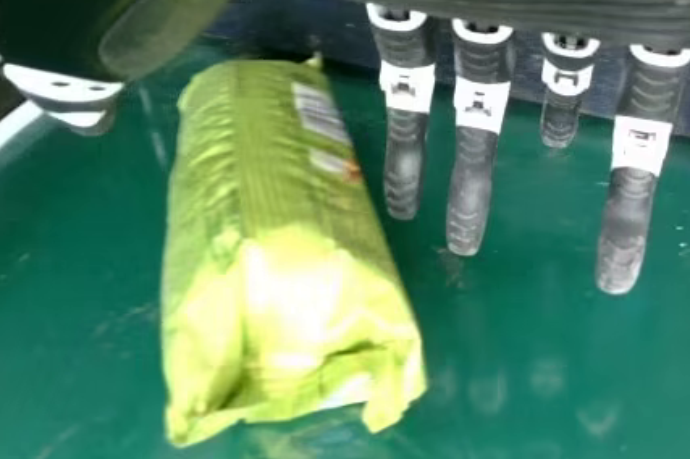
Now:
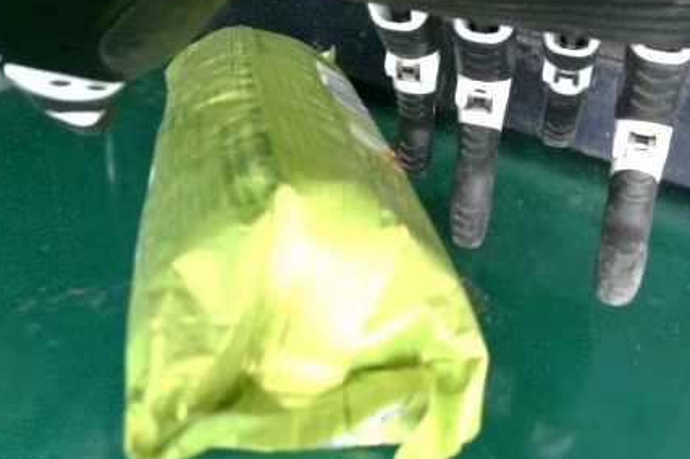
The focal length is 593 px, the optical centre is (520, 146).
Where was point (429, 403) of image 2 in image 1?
[384, 373]
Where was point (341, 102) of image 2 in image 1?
[311, 127]
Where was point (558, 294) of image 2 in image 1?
[524, 252]
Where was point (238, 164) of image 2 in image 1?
[216, 223]
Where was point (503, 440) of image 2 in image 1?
[468, 385]
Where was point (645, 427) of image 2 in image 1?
[589, 365]
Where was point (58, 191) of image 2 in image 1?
[107, 226]
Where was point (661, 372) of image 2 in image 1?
[610, 315]
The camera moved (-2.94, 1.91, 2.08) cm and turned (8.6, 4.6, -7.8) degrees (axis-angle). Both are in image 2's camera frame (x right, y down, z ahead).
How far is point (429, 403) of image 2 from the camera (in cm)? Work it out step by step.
In image 1: (384, 373)
Lens distortion: too large to triangulate
Estimated depth ≈ 8.1 cm
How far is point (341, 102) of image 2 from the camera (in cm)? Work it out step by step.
In image 1: (311, 127)
Lens distortion: too large to triangulate
Estimated depth ≈ 12.7 cm
